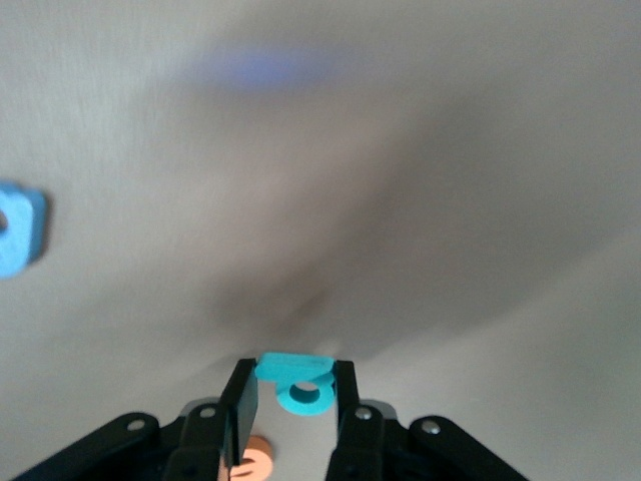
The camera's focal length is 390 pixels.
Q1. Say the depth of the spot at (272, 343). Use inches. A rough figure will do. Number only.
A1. 7

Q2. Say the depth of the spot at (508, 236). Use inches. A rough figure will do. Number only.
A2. 7

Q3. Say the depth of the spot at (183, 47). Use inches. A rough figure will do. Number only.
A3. 5

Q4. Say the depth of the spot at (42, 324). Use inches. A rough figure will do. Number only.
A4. 6

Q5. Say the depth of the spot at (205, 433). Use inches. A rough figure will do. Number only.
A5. 4

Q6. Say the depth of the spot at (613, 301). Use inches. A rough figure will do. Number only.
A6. 7

